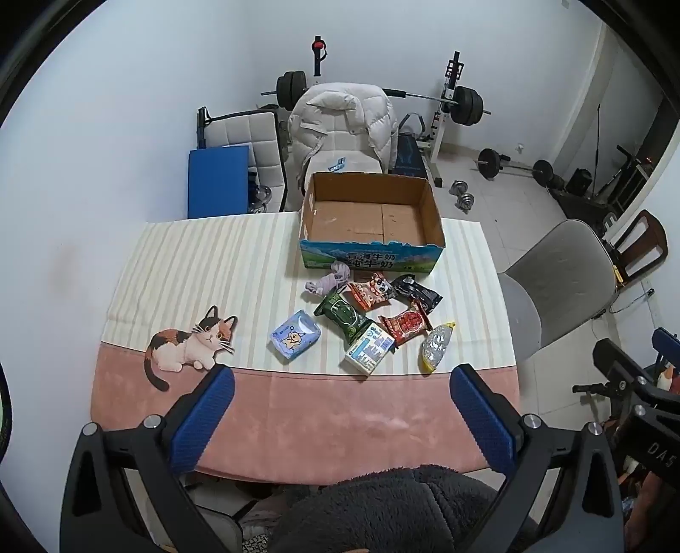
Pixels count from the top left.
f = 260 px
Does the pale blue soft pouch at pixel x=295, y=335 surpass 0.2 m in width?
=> no
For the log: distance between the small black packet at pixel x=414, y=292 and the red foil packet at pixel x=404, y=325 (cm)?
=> 8.4 cm
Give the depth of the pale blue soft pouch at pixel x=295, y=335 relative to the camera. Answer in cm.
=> 53.8 cm
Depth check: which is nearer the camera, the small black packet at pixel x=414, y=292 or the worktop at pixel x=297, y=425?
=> the worktop
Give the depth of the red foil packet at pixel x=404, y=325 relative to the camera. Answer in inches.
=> 22.3 in
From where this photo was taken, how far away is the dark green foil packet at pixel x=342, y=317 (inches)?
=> 22.0 in
